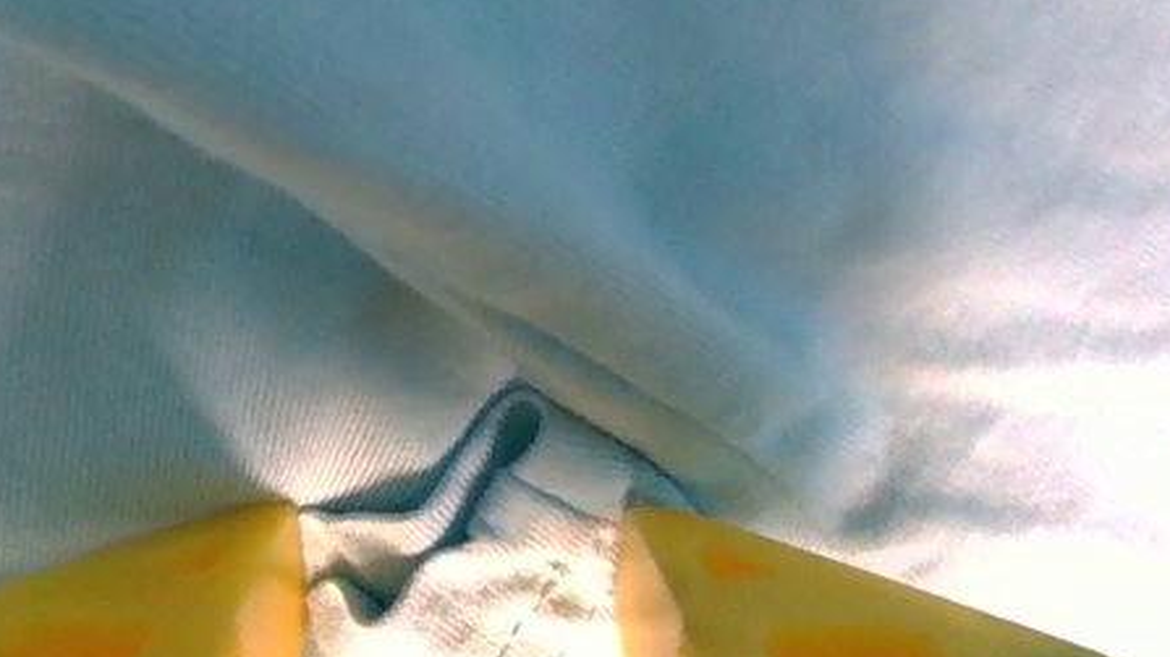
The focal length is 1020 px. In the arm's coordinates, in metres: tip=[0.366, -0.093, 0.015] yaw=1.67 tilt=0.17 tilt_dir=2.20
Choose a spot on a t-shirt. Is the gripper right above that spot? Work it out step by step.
T-shirt: pixel (603, 30)
Spot straight below the gripper: (449, 510)
Gap right in the picture ≈ 0.014 m
Gap up in the picture ≈ 0.047 m
Picture right, in the arm's axes = (cos(yaw), sin(yaw)) = (cos(1.67), sin(1.67)) = (-0.099, 0.995)
Picture up, in the arm's axes = (-sin(yaw), cos(yaw)) = (-0.995, -0.099)
Move = gap right * picture right + gap up * picture up = 0.014 * (-0.099, 0.995) + 0.047 * (-0.995, -0.099) = (-0.048, 0.009) m
New position = tip + move = (0.366, -0.093) + (-0.048, 0.009) = (0.318, -0.084) m
Length of the move = sqrt((-0.048)^2 + 0.009^2) = 0.049 m
Lined up (within 0.02 m)? 0.049 >= 0.02, so no
